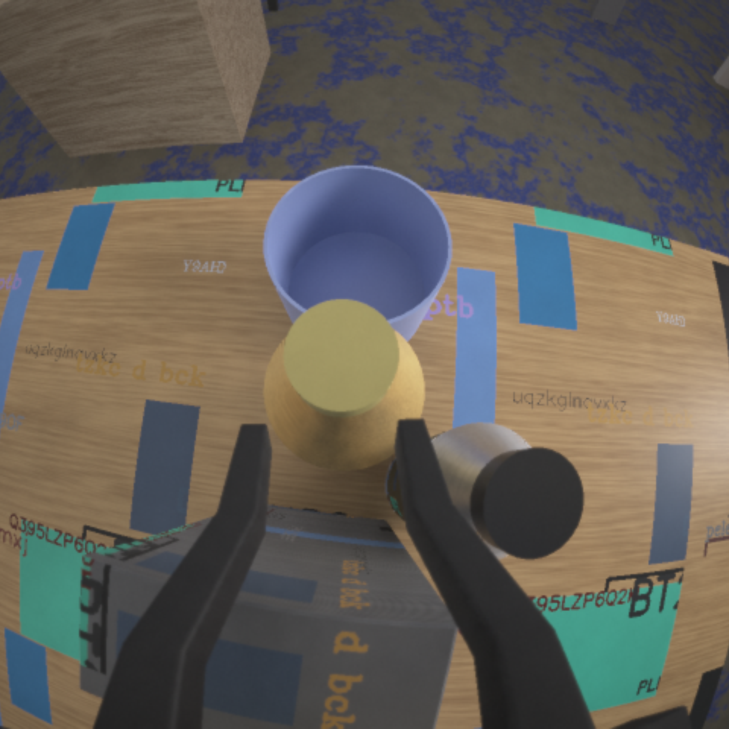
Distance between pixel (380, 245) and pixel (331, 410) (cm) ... 21.3 cm
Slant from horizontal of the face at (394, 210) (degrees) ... 88°
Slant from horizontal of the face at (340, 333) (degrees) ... 0°
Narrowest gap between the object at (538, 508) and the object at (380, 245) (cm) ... 5.7 cm
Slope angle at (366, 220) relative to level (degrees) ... 88°
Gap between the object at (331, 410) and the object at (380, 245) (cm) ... 0.7 cm
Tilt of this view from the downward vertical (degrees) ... 14°
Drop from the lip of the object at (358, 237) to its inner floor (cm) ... 7.0 cm
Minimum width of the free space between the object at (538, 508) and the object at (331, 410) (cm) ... 0.8 cm
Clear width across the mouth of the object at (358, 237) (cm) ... 9.6 cm
